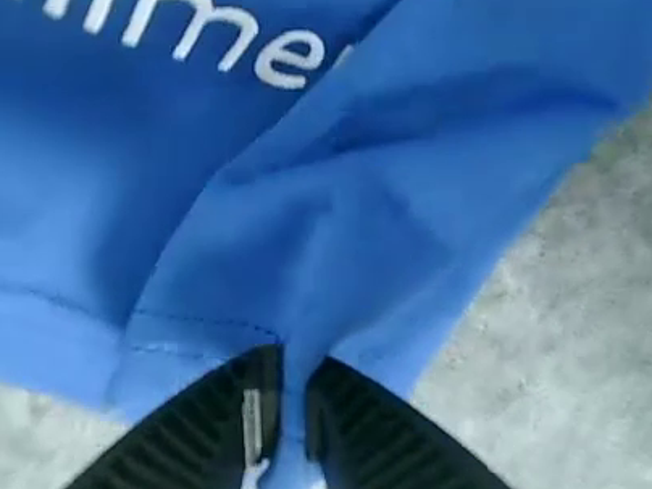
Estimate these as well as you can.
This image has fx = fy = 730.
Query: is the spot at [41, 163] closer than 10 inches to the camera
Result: yes
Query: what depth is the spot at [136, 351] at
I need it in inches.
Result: about 5.7 inches
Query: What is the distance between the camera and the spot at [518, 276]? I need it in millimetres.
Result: about 170 millimetres
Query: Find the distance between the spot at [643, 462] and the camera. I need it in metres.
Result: about 0.200 metres
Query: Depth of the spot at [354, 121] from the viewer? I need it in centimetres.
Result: about 13.2 centimetres
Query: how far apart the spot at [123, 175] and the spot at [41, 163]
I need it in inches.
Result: about 0.5 inches
